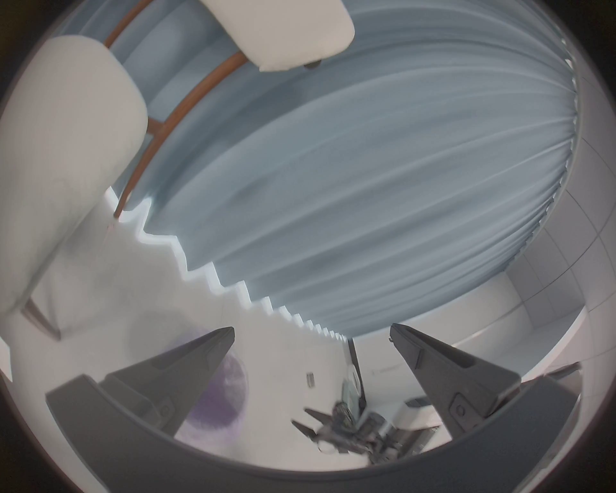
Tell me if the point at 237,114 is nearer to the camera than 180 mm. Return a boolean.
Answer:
false
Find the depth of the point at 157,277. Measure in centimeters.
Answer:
45.0
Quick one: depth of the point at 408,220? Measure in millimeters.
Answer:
622
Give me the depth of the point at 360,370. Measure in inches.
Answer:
83.7
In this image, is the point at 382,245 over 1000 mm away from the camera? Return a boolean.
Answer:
false
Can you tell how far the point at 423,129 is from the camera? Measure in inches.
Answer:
12.7
